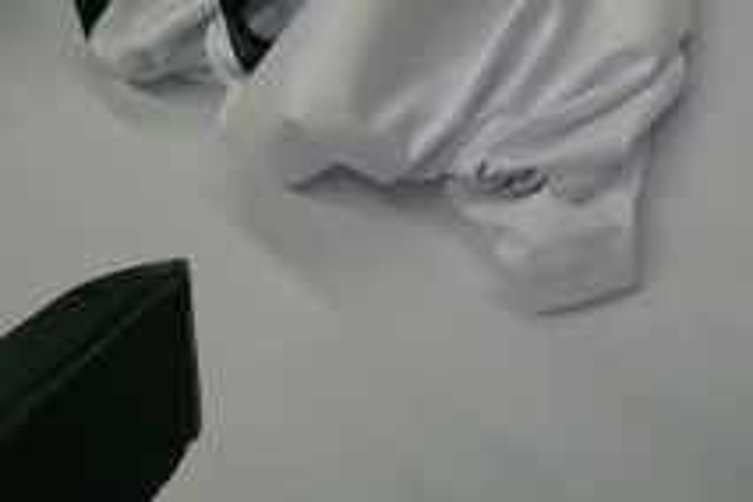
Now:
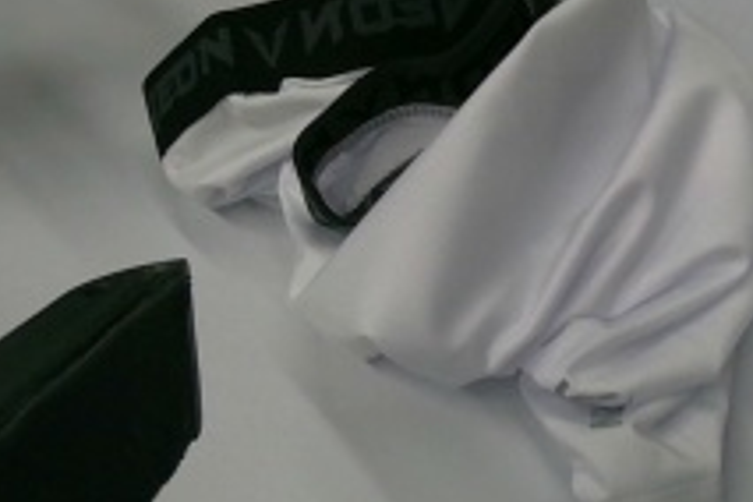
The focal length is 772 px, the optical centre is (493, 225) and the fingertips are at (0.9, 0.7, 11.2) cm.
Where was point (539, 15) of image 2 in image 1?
out of view
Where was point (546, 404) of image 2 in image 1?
[469, 200]
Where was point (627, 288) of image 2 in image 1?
[542, 90]
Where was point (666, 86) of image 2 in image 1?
out of view
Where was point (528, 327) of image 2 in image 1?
[447, 121]
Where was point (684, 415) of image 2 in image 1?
[600, 192]
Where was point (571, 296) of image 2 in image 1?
[488, 96]
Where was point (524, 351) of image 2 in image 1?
[445, 146]
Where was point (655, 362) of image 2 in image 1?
[570, 143]
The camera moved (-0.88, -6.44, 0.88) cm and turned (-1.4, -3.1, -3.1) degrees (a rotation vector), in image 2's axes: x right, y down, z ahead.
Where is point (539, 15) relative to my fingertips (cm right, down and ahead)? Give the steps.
Match in image 1: out of view, so can't triangulate
Depth: about 25.5 cm
Right of the camera = (x - centre x) * depth / focal length = (539 - 493) * 25.5 / 772 = 1.5 cm
Down from the camera = (y - centre y) * depth / focal length = (15 - 225) * 25.5 / 772 = -6.9 cm
Offset = (right, down, depth) - fingertips = (1.5, -6.9, 25.5) - (0.9, 0.7, 11.2) = (0.6, -7.6, 14.3) cm
If I closed now, would that point be between the fingertips? no
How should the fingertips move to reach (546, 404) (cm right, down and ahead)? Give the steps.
Match in image 1: (469, 200)
Lens distortion: small
Corrected for the turn = (469, 200) rotated by (1.4, 3.1, 3.1) degrees = (513, 181)
Disparity in y = 181 - 404 = -223 px
Pixels from centre = 181 - 225 = -44 px
Depth = (focal length * move down - pixels from centre * move ahead) / disparity = (772 * (-6.44) - (-44) * 0.88) / (-223) = (-4971.68 - (-38.72)) / (-223) = -4932.96 / (-223) = 22.1 cm
Right of the camera = (x - centre x) * depth / focal length = (546 - 493) * 22.1 / 772 = 1.5 cm
Down from the camera = (y - centre y) * depth / focal length = (404 - 225) * 22.1 / 772 = 5.1 cm
Offset = (right, down, depth) - fingertips = (1.5, 5.1, 22.1) - (0.9, 0.7, 11.2) = (0.6, 4.4, 10.9) cm
If I closed now, would that point be between the fingertips? no
